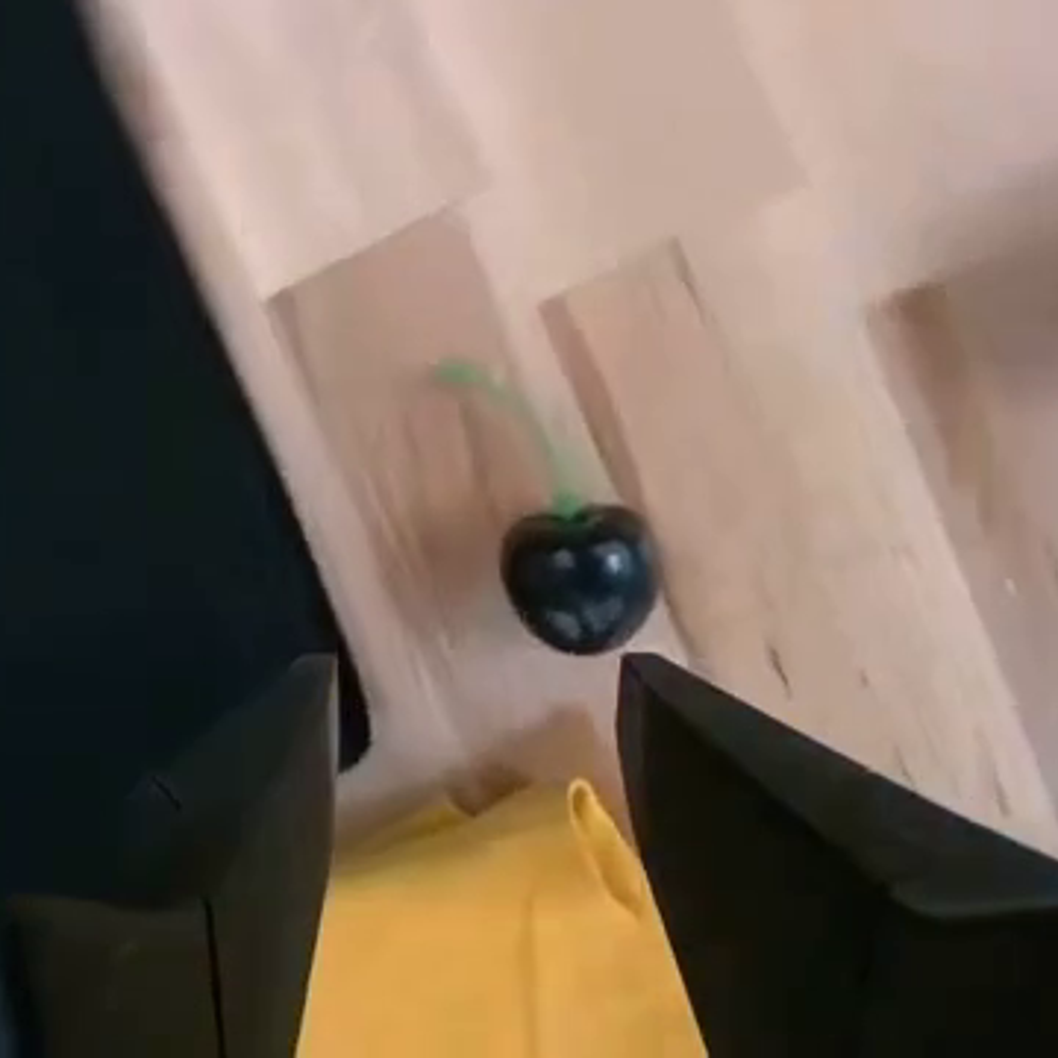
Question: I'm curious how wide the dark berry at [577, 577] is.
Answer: 24 millimetres

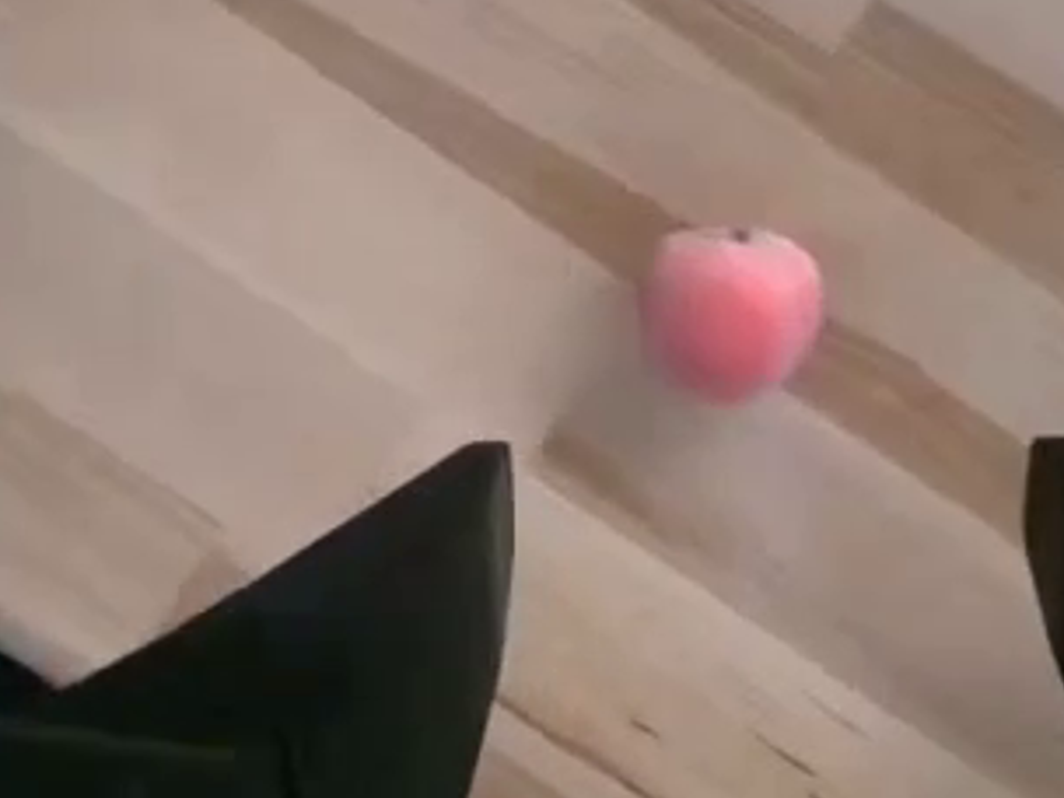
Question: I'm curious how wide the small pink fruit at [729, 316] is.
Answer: 32 millimetres

